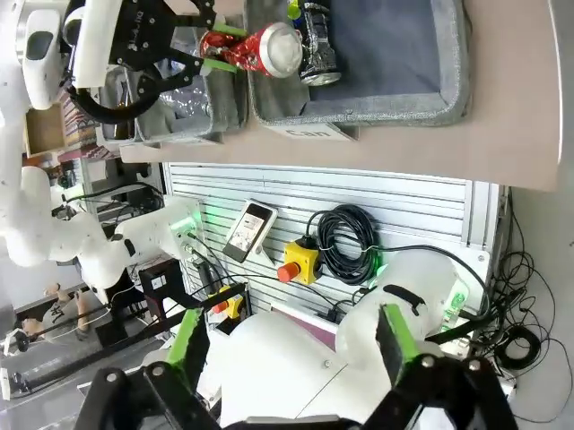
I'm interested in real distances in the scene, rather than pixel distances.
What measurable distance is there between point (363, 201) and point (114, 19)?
20.99 inches

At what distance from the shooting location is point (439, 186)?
1.656ft

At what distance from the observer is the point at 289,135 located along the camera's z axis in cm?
49.6

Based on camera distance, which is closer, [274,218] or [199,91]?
[199,91]

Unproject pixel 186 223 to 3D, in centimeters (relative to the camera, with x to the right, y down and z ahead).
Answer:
(-32.4, 0.9, 100.2)

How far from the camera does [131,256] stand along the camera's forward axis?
3.030 feet

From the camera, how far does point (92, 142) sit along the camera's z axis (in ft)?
6.008

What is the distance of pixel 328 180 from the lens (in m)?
0.658

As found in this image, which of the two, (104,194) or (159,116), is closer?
(159,116)

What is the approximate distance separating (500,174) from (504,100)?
0.290 ft

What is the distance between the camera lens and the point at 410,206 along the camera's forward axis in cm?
55.3

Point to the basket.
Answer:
(448, 85)

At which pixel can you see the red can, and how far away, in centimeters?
(261, 49), 25.2 centimeters

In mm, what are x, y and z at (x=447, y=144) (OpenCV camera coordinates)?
(200, -95, 360)

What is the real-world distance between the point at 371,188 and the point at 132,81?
576 mm

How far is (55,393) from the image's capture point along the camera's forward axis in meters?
2.617

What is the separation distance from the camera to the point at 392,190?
0.568 meters

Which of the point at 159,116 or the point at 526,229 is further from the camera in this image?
the point at 526,229

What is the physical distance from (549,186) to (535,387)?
1.454m
